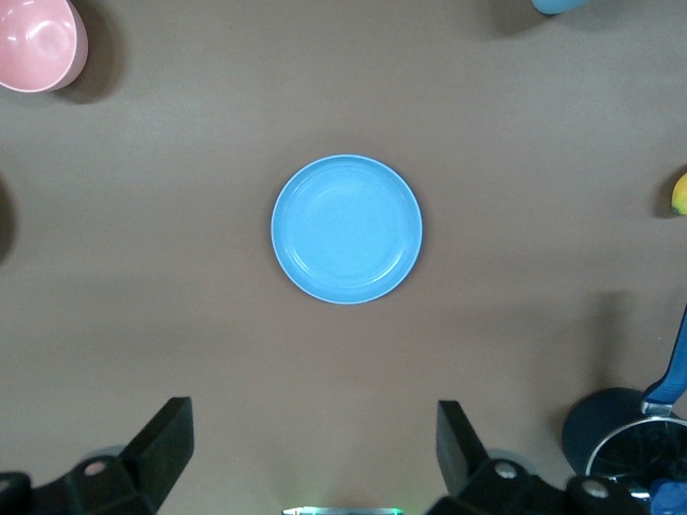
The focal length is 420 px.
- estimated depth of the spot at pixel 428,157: 0.551 metres
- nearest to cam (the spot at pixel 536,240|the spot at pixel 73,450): the spot at pixel 536,240
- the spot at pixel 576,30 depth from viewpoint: 0.510 metres
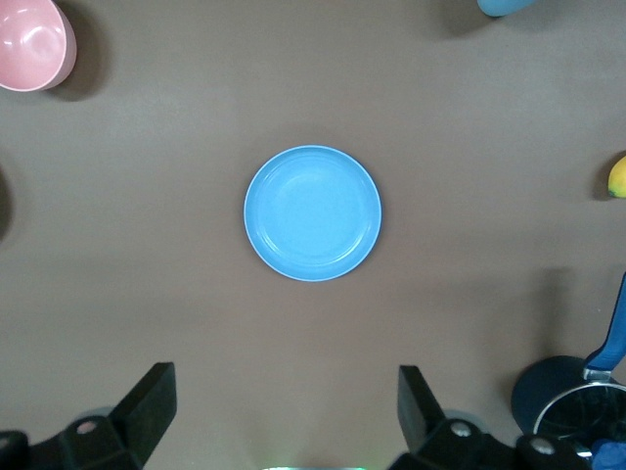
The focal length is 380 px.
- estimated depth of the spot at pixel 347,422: 0.649 metres
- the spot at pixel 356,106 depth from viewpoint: 0.542 metres
